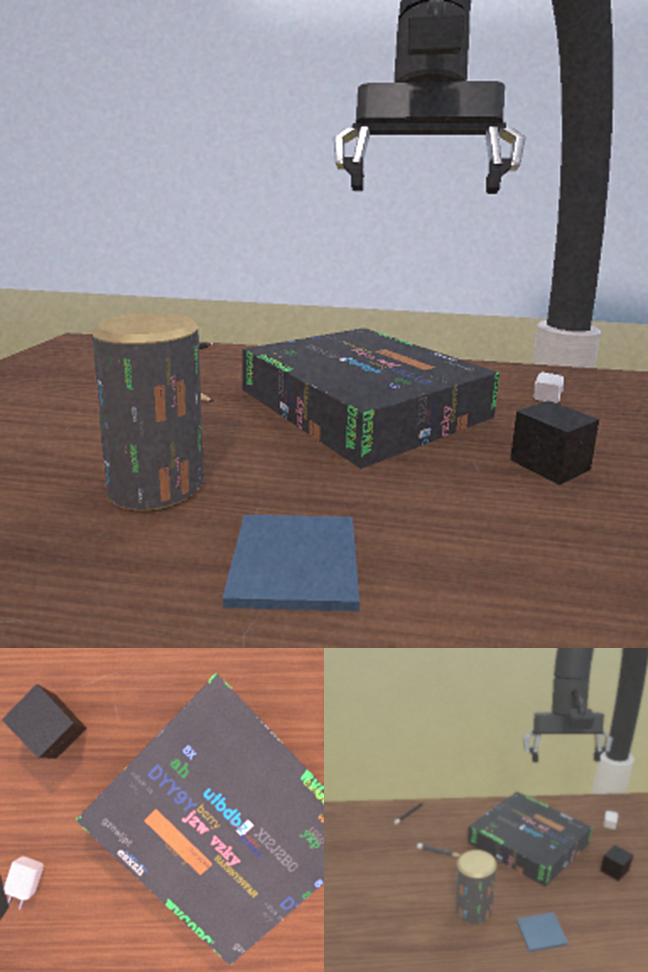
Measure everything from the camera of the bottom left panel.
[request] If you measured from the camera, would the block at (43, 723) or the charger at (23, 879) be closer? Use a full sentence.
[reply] Of the block at (43, 723) and the charger at (23, 879), the camera is closer to the block.
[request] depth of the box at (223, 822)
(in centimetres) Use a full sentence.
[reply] The z-distance from the camera to the box at (223, 822) is 26 cm.
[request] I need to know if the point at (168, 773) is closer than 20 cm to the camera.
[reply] no
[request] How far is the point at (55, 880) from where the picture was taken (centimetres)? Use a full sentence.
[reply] The point at (55, 880) appears at a camera distance of 33 cm.
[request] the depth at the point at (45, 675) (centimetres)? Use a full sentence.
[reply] From the viewpoint of this photo, the point at (45, 675) is 30 cm away.
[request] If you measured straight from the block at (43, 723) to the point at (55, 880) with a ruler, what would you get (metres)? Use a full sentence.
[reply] The straight-line distance between the block at (43, 723) and the point at (55, 880) is 0.16 m.
